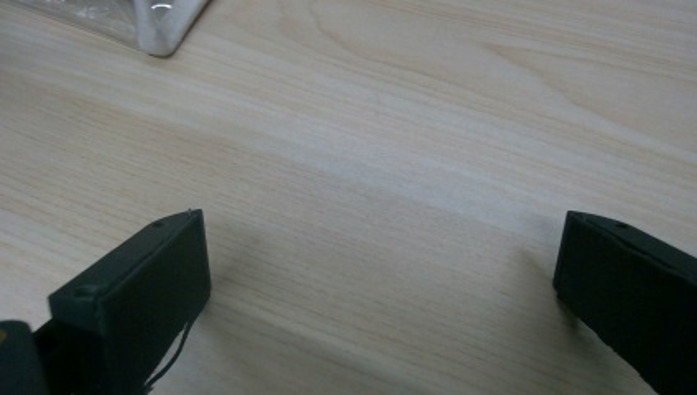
Distance of the surface at (636, 344) relative to the surface at (426, 88)? Roughly is fine. Spell it out.
nine centimetres
Any idea how far the surface at (513, 99) is from the surface at (436, 333)? Roughly is fine. Spell it out.
eight centimetres
i need the depth for the surface at (426, 88)
Roughly is fine. Spell it out.
thirteen centimetres
how far the surface at (245, 226) from the surface at (392, 152)
Roughly is fine. Spell it out.
five centimetres
In this photo, does the surface at (245, 226) lie less than 16 centimetres from the point the shot was taken from?
yes
How far away from the viewer does the surface at (436, 333) sit? Roughly is fine. Spell it out.
nine centimetres
